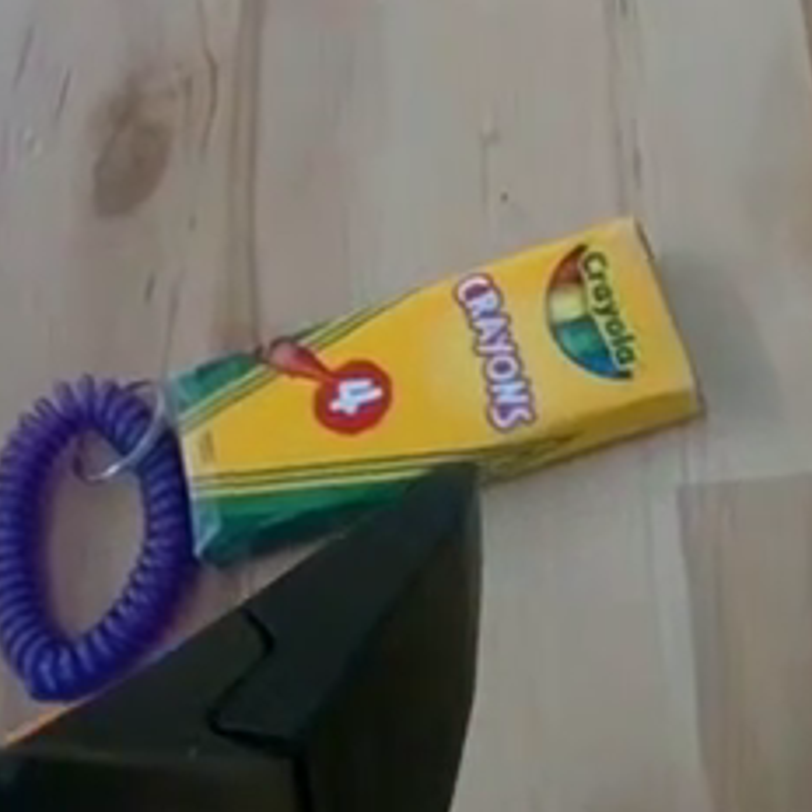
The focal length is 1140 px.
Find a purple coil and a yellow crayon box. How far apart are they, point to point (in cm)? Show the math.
Purple coil: pixel (68, 666), depth ≈ 20.4 cm
Yellow crayon box: pixel (505, 369), depth ≈ 21.2 cm
Offset across the image ≈ 9.6 cm
Depth offset = 21.2 − 20.4 = 0.8 cm
Total distance = √(offset across the image² + depth offset²) = √(9.6² + 0.8²) = 9.6 cm
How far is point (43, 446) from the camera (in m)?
0.22
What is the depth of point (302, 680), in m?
0.07
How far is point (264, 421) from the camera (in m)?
0.21
